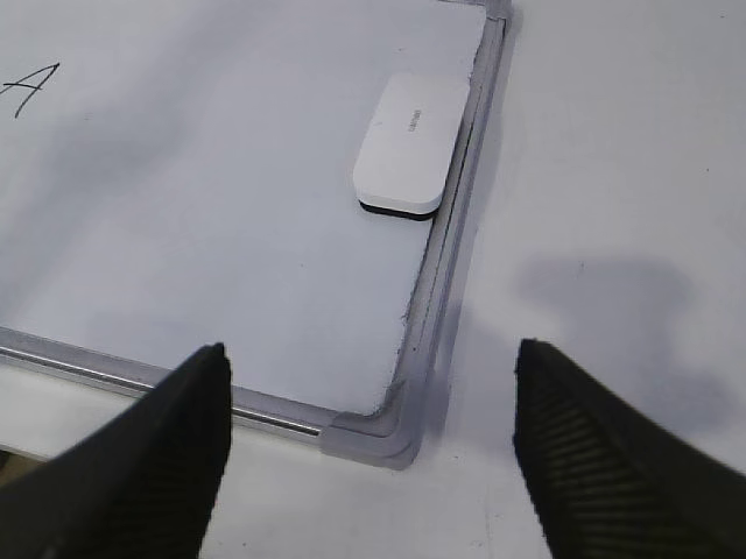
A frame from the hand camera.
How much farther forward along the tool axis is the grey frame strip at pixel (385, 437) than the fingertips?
I'd say 126 millimeters.

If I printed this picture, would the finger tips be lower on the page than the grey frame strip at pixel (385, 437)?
No.

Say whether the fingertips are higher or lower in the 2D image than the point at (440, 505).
In the 2D image, the fingertips appear higher than the point at (440, 505).

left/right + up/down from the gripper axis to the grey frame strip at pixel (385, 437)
You'd move 9 millimeters right and 129 millimeters down.

